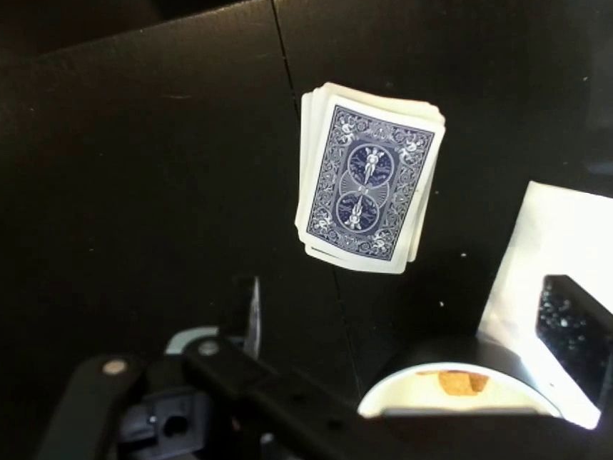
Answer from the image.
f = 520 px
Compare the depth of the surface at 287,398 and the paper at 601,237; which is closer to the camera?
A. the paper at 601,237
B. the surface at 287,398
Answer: B
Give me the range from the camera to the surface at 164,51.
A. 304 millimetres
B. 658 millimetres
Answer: A
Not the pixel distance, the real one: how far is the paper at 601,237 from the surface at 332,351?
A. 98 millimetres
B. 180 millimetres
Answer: B
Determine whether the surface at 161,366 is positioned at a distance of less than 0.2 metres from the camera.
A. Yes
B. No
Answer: A
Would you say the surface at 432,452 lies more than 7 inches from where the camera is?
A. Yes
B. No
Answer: B
